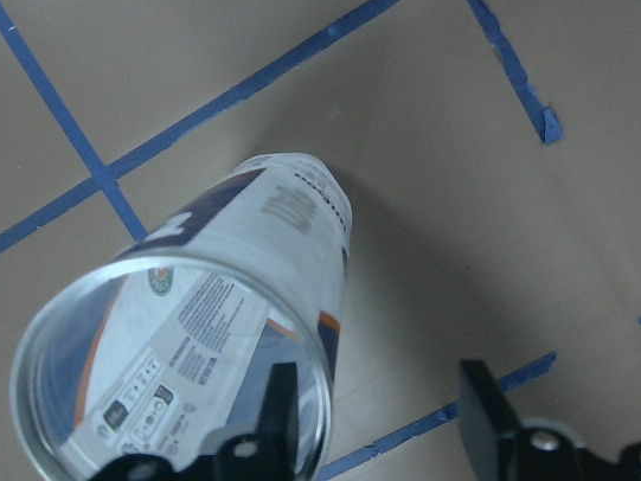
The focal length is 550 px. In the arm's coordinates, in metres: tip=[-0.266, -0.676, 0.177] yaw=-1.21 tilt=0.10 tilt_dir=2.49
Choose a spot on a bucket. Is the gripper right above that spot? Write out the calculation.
Bucket: pixel (149, 357)
Where the gripper would land: (378, 246)
Error right in the image ≈ -0.080 m
Error up in the image ≈ -0.002 m
Image right, in the arm's axes = (cos(yaw), sin(yaw)) = (cos(-1.21), sin(-1.21)) = (0.353, -0.936)
Image up, in the arm's axes = (-sin(yaw), cos(yaw)) = (0.936, 0.353)
Move = error right * image right + error up * image up = -0.080 * (0.353, -0.936) + (-0.002) * (0.936, 0.353) = (-0.030, 0.074) m
New position = tip + move = (-0.266, -0.676) + (-0.030, 0.074) = (-0.296, -0.602) m
Distance to move = sqrt((-0.030)^2 + 0.074^2) = 0.080 m
Lined up (within 0.02 m)? 0.080 >= 0.02, so no
